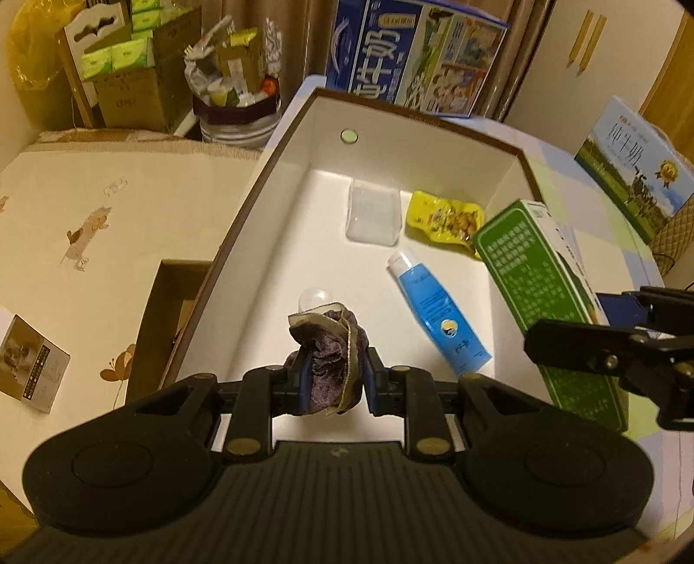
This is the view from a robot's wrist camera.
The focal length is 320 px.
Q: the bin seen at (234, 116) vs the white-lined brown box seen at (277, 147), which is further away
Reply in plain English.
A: The bin is further.
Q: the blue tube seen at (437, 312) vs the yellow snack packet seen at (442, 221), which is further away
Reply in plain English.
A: The yellow snack packet is further.
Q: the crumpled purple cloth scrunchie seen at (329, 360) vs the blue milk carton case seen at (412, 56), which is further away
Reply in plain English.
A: The blue milk carton case is further.
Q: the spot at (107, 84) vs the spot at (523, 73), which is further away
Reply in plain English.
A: The spot at (523, 73) is further.
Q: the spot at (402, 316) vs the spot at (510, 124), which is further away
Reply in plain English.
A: The spot at (510, 124) is further.
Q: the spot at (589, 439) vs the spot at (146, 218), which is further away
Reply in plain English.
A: The spot at (146, 218) is further.
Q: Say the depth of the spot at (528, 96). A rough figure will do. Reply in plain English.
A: Approximately 106 centimetres.
